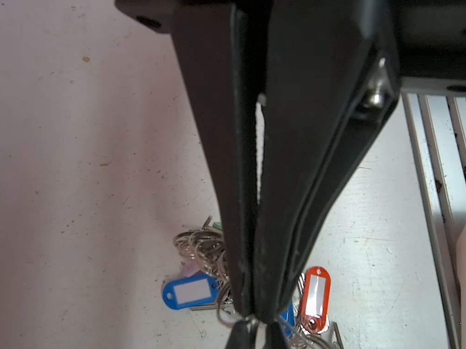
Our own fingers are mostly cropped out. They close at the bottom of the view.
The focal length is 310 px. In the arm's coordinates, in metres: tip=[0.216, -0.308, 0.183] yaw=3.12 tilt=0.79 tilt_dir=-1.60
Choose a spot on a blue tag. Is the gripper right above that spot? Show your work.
Blue tag: pixel (189, 290)
Where the gripper would land: (253, 301)
Gap right in the image ≈ -0.053 m
Gap up in the image ≈ 0.008 m
Image right, in the arm's axes = (cos(yaw), sin(yaw)) = (cos(3.12), sin(3.12)) = (-1.000, 0.022)
Image up, in the arm's axes = (-sin(yaw), cos(yaw)) = (-0.022, -1.000)
Move = gap right × image right + gap up × image up = -0.053 × (-1.000, 0.022) + 0.008 × (-0.022, -1.000) = (0.053, -0.009) m
Target = tip + move = (0.216, -0.308) + (0.053, -0.009) = (0.269, -0.317) m
Distance to move = √(0.053² + (-0.009)²) = 0.054 m
Lined up (within 0.02 m)? 0.054 ≥ 0.02, so no
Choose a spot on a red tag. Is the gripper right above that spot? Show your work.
Red tag: pixel (315, 300)
Where the gripper would land: (253, 301)
Gap right in the image ≈ 0.051 m
Gap up in the image ≈ 0.000 m
Image right, in the arm's axes = (cos(yaw), sin(yaw)) = (cos(3.12), sin(3.12)) = (-1.000, 0.022)
Image up, in the arm's axes = (-sin(yaw), cos(yaw)) = (-0.022, -1.000)
Move = gap right × image right + gap up × image up = 0.051 × (-1.000, 0.022) + 0.000 × (-0.022, -1.000) = (-0.051, 0.001) m
Target = tip + move = (0.216, -0.308) + (-0.051, 0.001) = (0.165, -0.307) m
Distance to move = √((-0.051)² + 0.001²) = 0.051 m
Lined up (within 0.02 m)? 0.051 ≥ 0.02, so no
